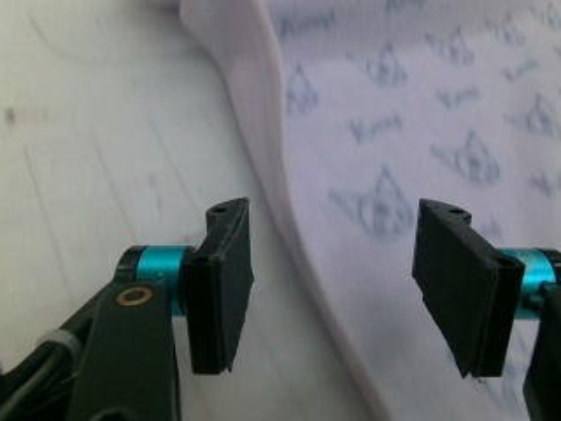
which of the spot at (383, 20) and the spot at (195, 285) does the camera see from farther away the spot at (383, 20)
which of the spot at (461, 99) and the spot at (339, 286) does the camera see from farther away the spot at (461, 99)
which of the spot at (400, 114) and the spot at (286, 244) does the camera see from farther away the spot at (400, 114)
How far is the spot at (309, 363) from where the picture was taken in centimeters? 10.4 centimeters
